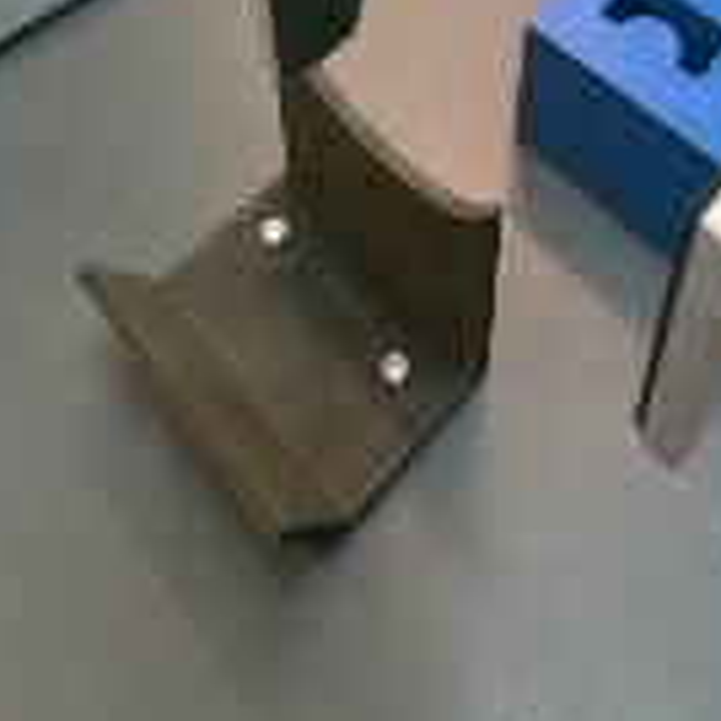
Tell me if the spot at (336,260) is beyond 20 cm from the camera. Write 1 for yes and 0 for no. 1
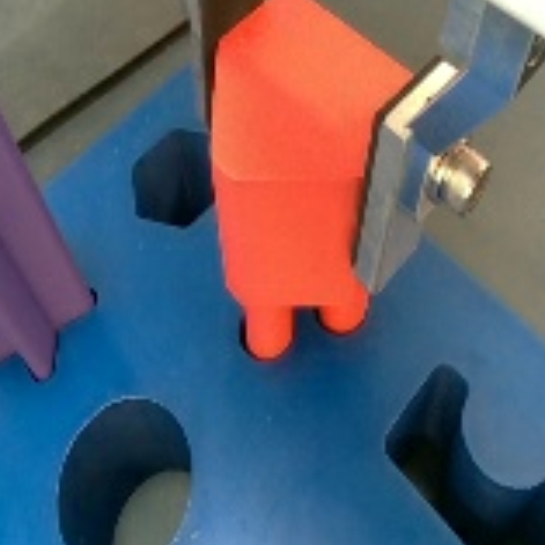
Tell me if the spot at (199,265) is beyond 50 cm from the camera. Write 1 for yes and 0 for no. 0
